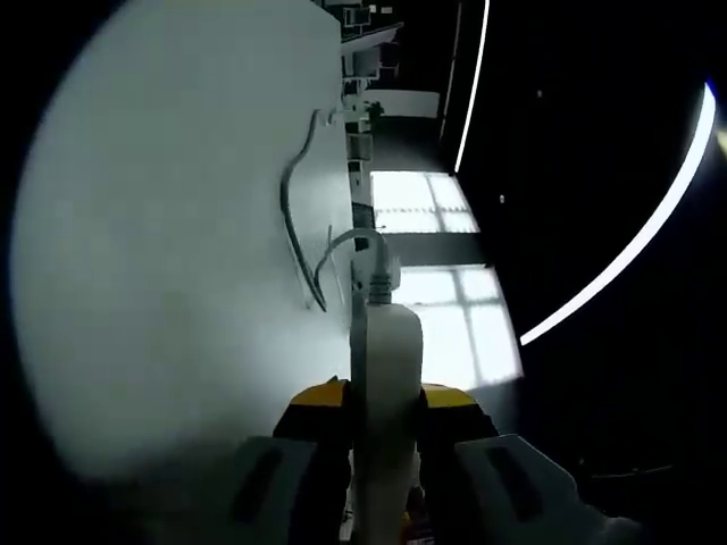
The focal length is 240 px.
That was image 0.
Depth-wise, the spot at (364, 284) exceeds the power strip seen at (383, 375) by one hundred five centimetres.
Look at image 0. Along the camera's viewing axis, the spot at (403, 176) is four hundred thirty-four centimetres out.
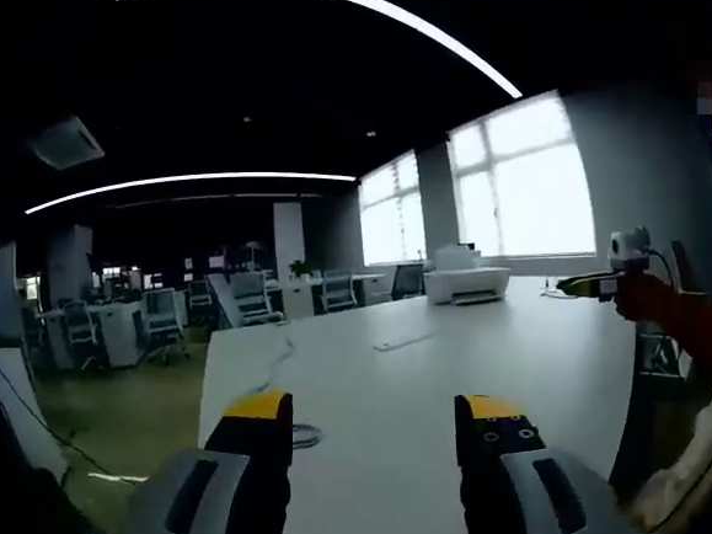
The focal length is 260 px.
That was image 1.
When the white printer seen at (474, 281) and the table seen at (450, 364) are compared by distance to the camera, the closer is the table.
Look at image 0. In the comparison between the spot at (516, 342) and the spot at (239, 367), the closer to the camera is the spot at (239, 367).
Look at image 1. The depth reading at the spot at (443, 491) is seventeen centimetres.
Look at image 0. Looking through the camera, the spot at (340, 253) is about seventy centimetres away.
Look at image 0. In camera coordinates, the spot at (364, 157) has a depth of two hundred ninety-one centimetres.
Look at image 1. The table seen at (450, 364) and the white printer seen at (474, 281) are seventy-seven centimetres apart.
